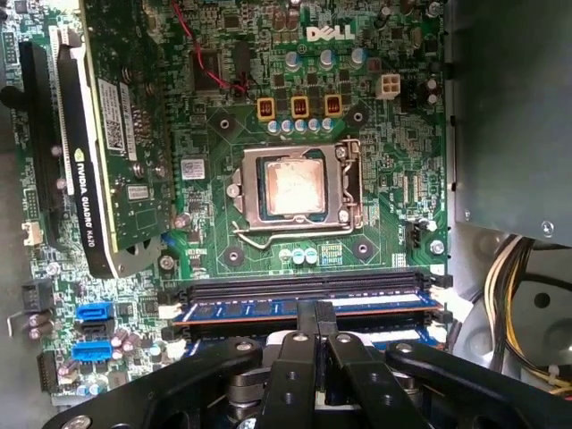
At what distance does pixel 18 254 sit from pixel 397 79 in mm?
230

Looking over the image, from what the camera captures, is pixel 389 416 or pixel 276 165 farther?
pixel 276 165

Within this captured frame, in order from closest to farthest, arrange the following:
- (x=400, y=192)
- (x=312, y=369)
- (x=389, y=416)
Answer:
(x=389, y=416)
(x=312, y=369)
(x=400, y=192)

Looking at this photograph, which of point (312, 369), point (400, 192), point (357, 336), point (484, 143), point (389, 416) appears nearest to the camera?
point (389, 416)

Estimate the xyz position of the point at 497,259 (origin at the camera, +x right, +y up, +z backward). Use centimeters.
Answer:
(12.0, -2.3, -19.9)

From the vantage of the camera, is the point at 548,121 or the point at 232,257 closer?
the point at 548,121

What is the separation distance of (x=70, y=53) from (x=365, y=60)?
0.143 meters

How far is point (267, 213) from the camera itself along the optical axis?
7.86 inches

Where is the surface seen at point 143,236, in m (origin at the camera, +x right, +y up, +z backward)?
(-0.064, -0.008, -0.157)

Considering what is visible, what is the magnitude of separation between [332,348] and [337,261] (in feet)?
0.309

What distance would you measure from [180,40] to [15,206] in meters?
0.132

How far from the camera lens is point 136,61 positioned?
0.161 meters

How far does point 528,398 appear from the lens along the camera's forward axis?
0.271ft

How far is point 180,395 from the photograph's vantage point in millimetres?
90

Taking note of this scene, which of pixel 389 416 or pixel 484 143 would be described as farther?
pixel 484 143

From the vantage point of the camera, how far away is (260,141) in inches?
7.84

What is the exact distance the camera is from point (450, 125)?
0.205m

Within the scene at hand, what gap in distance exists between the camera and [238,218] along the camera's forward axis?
203 mm

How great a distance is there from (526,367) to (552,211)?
0.398 feet

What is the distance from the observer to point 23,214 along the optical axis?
202 mm

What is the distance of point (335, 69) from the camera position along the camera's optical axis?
19.6cm

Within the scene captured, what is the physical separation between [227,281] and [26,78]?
0.513 ft

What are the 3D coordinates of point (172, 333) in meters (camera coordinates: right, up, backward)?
(-0.062, -0.063, -0.191)
